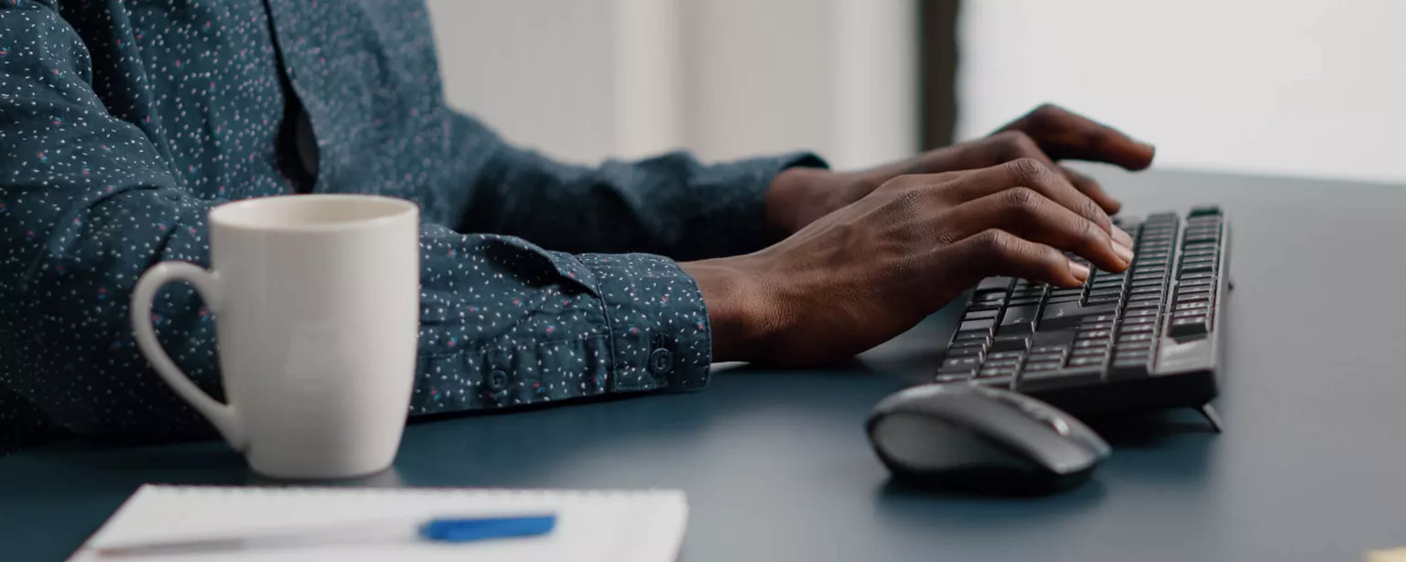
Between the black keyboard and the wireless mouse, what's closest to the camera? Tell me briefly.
Closer: the wireless mouse
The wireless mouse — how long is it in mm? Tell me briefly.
97 mm end to end.
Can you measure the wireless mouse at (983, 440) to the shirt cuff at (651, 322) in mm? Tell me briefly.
It's about 210 mm.
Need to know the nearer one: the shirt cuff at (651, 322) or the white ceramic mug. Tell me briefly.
Pretty sure it's the white ceramic mug.
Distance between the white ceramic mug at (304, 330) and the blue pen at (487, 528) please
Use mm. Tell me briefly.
I get 117 mm.
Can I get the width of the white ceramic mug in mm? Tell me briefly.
Just about 114 mm.
